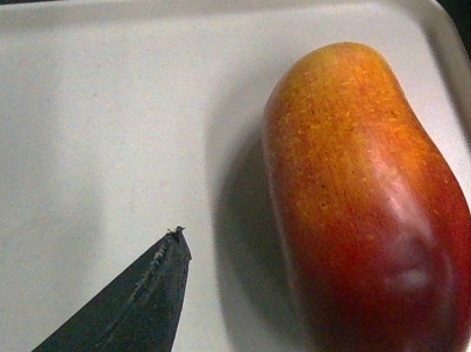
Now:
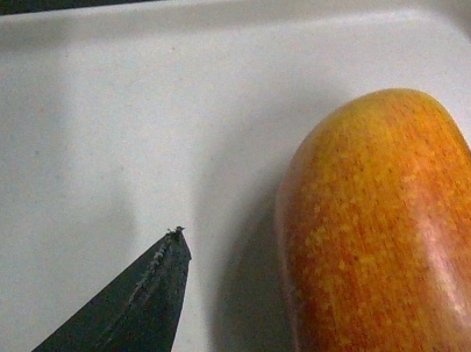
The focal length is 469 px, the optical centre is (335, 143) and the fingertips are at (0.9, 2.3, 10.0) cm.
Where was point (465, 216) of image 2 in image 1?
[382, 106]
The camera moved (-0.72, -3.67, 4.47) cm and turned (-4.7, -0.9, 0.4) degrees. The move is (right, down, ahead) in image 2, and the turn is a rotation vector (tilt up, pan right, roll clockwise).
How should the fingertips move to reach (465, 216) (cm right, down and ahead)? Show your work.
In image 1: (382, 106)
Lens distortion: small
Without the rotation = (382, 106) rotated by (4.7, 0.9, -0.4) degrees = (390, 66)
Disparity in y = 66 − 216 = -150 px
Pixels from centre = 66 − 143 = -77 px
Depth = (focal length × move down − pixels from centre × move ahead) / disparity = (469 × (-3.67) − (-77) × 4.47) / (-150) = (-1721.23 − (-344.19)) / (-150) = -1377.04 / (-150) = 9.2 cm
Right of the camera = (x − centre x) × depth / focal length = (465 − 335) × 9.2 / 469 = 2.6 cm
Down from the camera = (y − centre y) × depth / focal length = (216 − 143) × 9.2 / 469 = 1.4 cm
Offset = (right, down, depth) − fingertips = (2.6, 1.4, 9.2) − (0.9, 2.3, 10.0) = (1.7, -0.9, -0.8) cm
Between the fingers? maybe
